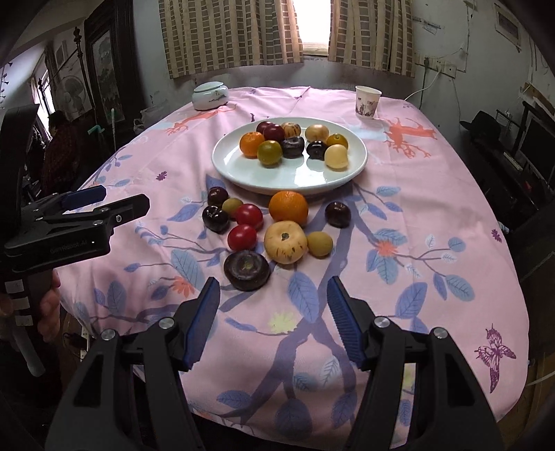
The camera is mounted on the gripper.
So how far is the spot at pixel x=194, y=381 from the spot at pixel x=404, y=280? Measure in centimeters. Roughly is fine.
22 centimeters.
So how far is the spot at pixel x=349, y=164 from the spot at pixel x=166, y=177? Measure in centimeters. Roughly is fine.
33 centimeters.
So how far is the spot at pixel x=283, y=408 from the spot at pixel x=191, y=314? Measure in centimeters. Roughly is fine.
11 centimeters.
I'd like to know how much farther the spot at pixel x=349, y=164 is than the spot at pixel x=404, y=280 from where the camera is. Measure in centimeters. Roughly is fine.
13 centimeters.
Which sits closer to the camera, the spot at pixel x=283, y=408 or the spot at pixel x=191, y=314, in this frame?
The spot at pixel x=191, y=314.
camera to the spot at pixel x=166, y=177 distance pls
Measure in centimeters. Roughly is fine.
36 centimeters.
